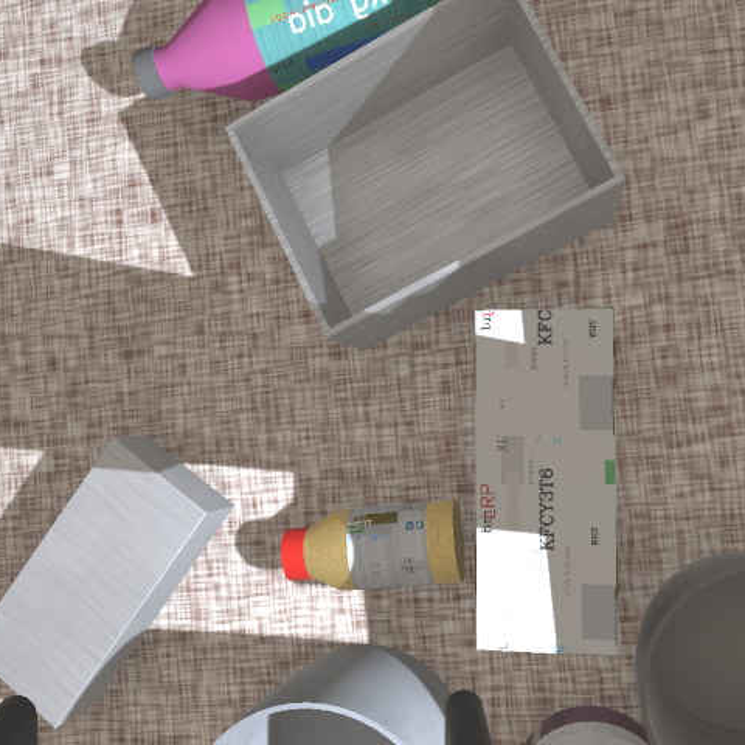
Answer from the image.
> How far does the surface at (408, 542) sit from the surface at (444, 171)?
roughly 22.1 centimeters
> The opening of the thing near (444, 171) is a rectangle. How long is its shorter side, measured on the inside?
roughly 12.0 centimeters
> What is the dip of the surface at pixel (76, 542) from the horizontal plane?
roughly 0 deg
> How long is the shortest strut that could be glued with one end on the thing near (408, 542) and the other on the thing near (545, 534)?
roughly 1.5 centimeters
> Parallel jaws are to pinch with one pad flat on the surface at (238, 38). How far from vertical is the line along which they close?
roughly 23 deg
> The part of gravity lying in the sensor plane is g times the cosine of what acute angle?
roughly 78 deg
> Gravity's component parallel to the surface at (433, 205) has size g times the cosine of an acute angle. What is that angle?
roughly 90 deg
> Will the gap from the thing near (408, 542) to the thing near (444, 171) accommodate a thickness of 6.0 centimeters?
yes
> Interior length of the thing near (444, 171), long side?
roughly 16.0 centimeters
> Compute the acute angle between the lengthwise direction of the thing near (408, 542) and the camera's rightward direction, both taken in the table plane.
roughly 6 deg
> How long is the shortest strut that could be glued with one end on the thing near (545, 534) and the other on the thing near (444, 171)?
roughly 2.7 centimeters
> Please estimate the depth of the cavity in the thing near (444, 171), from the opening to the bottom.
roughly 8.3 centimeters
